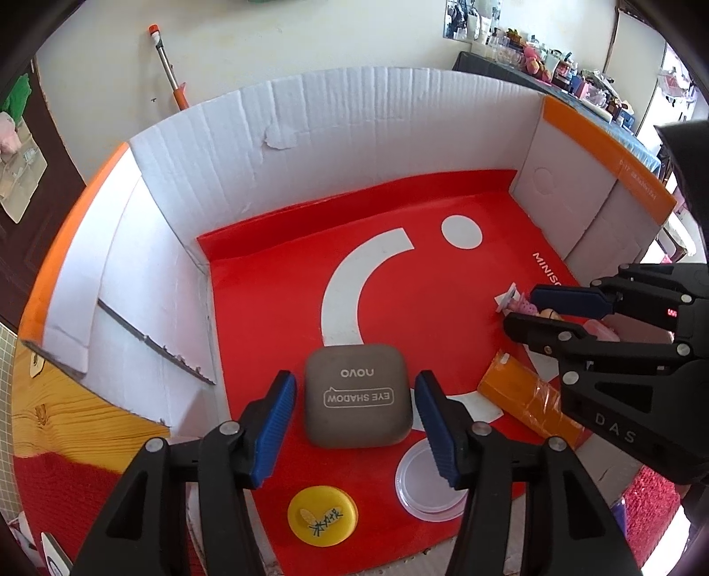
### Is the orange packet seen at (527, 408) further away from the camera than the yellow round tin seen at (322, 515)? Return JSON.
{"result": true}

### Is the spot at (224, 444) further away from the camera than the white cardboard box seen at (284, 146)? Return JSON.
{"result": false}

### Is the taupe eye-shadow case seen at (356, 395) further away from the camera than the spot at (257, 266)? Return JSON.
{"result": false}

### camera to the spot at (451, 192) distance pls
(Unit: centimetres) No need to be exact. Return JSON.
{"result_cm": 19}

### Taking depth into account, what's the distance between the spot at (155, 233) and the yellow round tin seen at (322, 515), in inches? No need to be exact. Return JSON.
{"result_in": 6}

